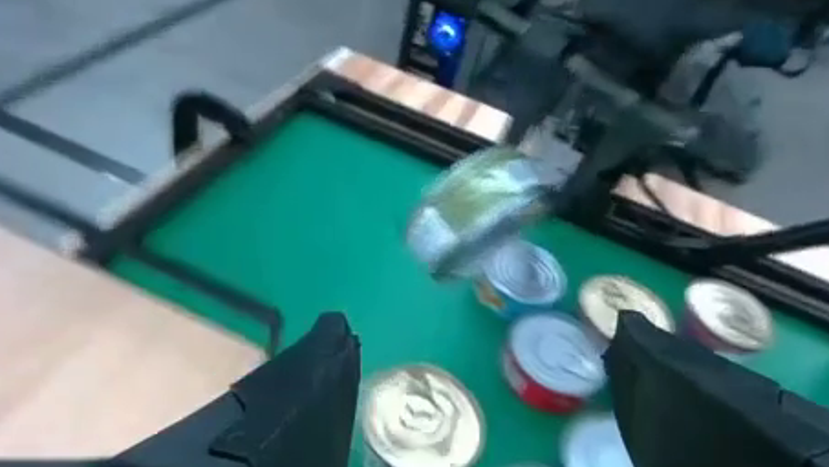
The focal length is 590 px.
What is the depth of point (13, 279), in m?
0.30
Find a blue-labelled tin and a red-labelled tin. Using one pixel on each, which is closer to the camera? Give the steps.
Blue-labelled tin: pixel (520, 284), depth ≈ 55.3 cm
Red-labelled tin: pixel (553, 365), depth ≈ 49.1 cm
Comparison: 49.1 < 55.3
Answer: red-labelled tin
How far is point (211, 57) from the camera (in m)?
2.42
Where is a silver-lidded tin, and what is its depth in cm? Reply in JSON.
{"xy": [423, 422], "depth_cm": 41.5}
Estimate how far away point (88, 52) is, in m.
2.24
